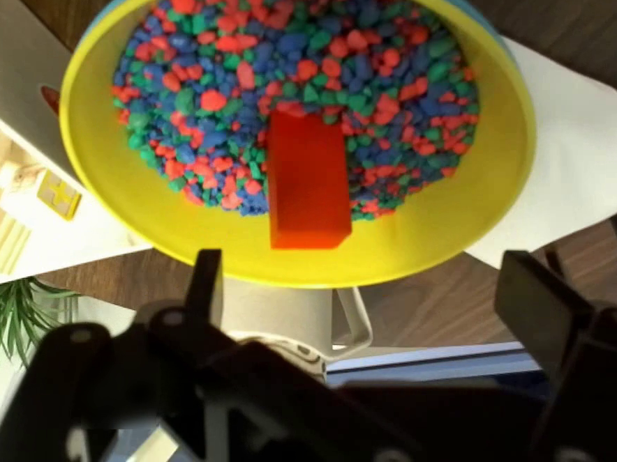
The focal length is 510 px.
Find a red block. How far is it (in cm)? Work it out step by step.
Pixel: (308, 184)
Edges: (268, 182), (347, 178)
Span in the image = sqrt((347 - 268)^2 + (182 - 178)^2) = 79 px
Physical span ≈ 3.2 cm
Distance from the camera = focal length * physical span / span in the image = 510 * 3.2 / 79 = 20.7 cm
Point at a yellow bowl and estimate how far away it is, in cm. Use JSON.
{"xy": [406, 242], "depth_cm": 25.0}
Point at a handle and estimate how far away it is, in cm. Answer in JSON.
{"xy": [356, 314], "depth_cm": 32.4}
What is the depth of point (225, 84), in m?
0.19
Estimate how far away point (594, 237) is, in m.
0.34
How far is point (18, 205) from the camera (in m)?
0.32
